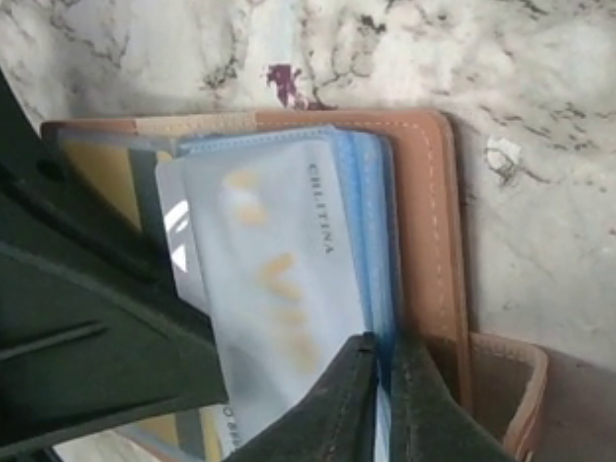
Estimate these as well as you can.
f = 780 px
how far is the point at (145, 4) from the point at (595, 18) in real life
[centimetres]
Roughly 13.6 centimeters.
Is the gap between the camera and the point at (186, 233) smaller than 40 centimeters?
Yes.
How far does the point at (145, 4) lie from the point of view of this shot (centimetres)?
Roughly 21.3 centimeters.
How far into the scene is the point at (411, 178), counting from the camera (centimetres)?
Roughly 14.1 centimeters.
